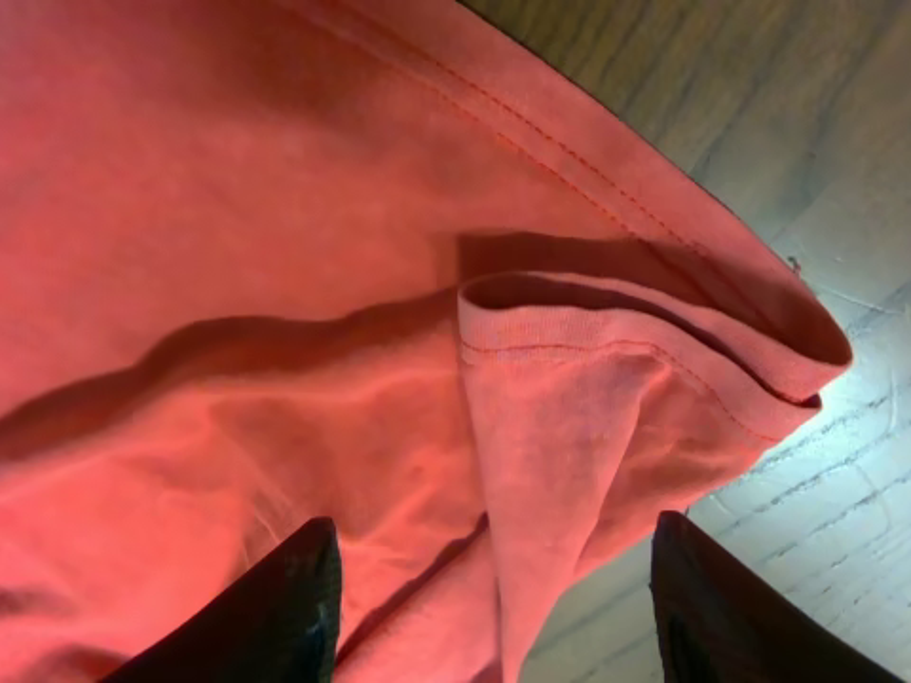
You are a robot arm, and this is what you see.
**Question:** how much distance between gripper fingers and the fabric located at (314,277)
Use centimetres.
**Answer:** 10

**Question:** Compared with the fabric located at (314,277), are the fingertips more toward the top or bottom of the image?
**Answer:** bottom

